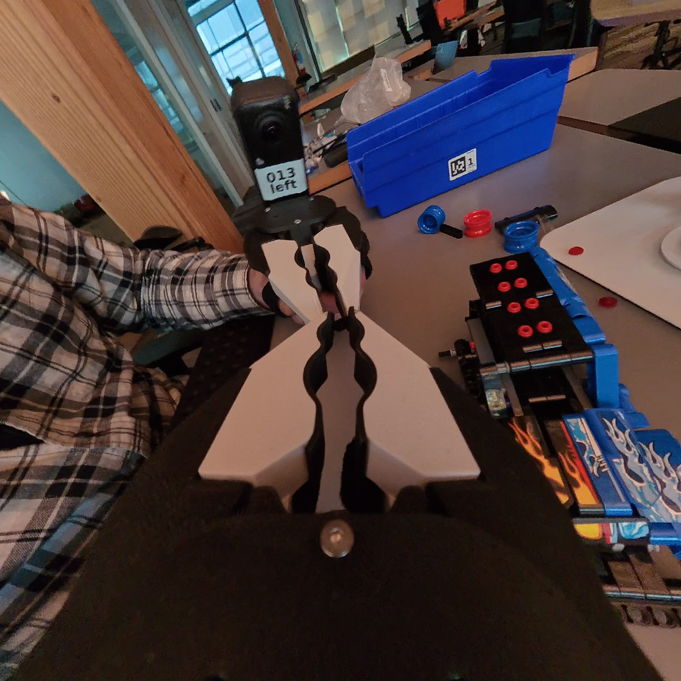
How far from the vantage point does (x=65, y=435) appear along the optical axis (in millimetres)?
244

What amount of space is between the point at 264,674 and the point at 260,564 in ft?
0.04

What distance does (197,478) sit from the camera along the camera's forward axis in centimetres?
6.2

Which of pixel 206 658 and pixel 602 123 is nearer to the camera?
pixel 206 658

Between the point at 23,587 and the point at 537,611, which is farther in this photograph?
the point at 23,587

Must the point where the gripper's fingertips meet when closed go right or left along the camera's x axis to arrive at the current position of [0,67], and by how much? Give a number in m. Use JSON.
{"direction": "left", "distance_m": 0.558}

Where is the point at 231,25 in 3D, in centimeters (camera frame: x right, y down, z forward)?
(-172.1, -495.8, 449.5)

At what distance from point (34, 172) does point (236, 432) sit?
3.08 metres

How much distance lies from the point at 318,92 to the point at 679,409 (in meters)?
2.29

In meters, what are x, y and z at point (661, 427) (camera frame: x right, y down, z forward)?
(0.183, 0.050, 0.163)

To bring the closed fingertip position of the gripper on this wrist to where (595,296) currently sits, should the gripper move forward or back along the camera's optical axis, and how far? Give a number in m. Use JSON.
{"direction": "forward", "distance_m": 0.083}

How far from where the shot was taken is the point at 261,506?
5.7cm

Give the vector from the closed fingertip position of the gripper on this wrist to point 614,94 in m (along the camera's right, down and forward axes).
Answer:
(0.452, -0.392, 0.319)

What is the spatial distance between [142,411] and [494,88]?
751 mm

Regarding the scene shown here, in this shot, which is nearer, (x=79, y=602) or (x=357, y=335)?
(x=79, y=602)

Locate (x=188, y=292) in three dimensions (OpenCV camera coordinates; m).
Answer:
(-0.194, -0.062, 0.364)

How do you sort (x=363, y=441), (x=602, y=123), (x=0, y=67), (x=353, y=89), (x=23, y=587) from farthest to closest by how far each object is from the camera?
(x=353, y=89) → (x=0, y=67) → (x=602, y=123) → (x=23, y=587) → (x=363, y=441)

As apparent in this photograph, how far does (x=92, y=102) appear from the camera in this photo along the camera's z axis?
0.50 metres

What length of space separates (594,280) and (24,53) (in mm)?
859

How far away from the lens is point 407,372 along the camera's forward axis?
0.09 m

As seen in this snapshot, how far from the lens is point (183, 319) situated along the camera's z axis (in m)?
0.38

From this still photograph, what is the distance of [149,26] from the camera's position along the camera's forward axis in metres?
3.33

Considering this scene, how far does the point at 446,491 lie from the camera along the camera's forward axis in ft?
0.20

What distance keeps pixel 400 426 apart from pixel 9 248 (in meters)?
0.41

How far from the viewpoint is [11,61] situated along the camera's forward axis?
0.46 metres

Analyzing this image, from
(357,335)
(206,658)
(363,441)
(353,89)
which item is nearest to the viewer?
(206,658)

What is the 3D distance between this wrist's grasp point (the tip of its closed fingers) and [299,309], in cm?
3.1
